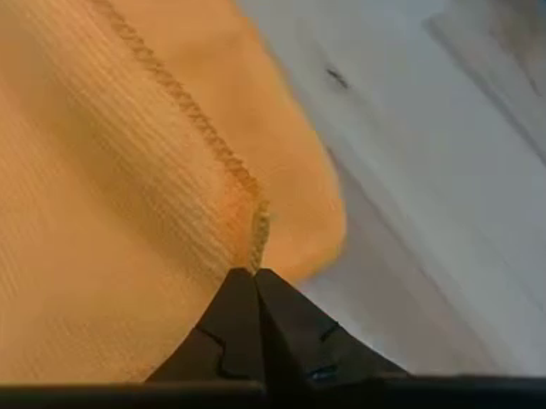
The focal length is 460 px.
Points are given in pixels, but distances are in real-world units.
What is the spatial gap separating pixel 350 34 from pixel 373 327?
0.121 metres

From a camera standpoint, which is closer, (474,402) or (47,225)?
(474,402)

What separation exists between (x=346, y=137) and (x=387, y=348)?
3.19 inches

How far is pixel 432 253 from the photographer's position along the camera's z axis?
0.187m

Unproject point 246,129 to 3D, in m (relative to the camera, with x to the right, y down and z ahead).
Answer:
(-0.010, -0.027, 0.168)

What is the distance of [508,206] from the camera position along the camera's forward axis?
0.202m

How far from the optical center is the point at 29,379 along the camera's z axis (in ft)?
0.428

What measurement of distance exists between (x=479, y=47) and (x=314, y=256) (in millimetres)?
130

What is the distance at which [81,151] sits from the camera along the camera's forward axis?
0.145 m

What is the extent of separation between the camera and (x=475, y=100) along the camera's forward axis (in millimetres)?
212

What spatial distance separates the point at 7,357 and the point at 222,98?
0.369 feet

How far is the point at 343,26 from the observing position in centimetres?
20.4

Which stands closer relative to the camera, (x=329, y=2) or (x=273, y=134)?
(x=273, y=134)

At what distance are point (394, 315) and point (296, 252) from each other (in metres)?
0.045

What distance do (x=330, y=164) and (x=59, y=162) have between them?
3.88 inches

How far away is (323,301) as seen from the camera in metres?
0.169

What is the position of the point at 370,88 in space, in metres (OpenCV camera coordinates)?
(0.039, -0.048, 0.199)

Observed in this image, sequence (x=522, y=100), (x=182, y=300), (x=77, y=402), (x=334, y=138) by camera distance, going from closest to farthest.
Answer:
(x=77, y=402) < (x=182, y=300) < (x=334, y=138) < (x=522, y=100)

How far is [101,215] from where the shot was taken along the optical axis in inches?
5.66

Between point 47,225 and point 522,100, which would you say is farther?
point 522,100

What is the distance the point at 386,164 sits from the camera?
0.628 ft

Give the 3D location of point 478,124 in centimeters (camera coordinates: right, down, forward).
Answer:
(8.5, -3.4, 20.9)

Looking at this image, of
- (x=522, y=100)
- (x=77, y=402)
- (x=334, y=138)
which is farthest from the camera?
(x=522, y=100)
